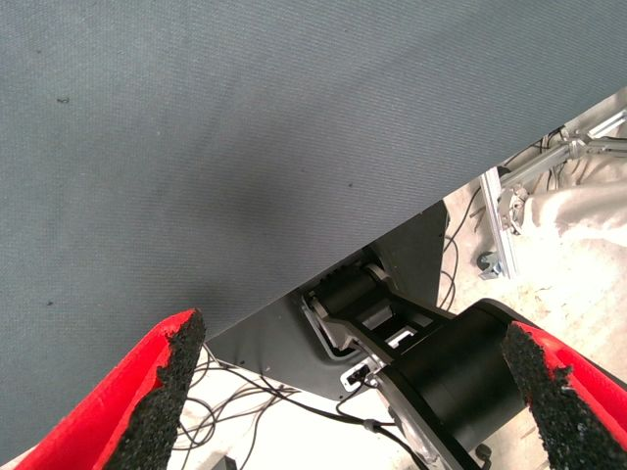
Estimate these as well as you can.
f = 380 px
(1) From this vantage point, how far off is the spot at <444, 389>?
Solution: 0.404 m.
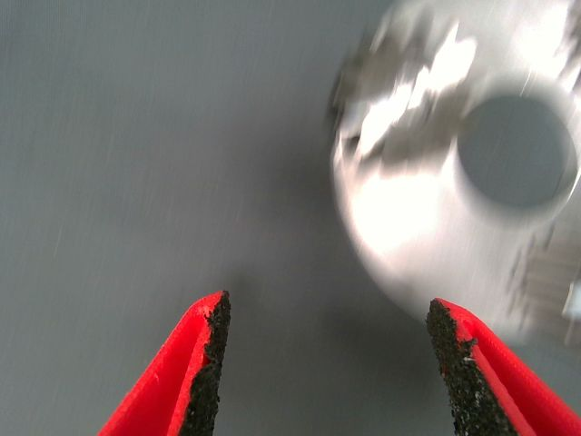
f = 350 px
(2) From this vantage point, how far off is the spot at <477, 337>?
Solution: 0.079 m.
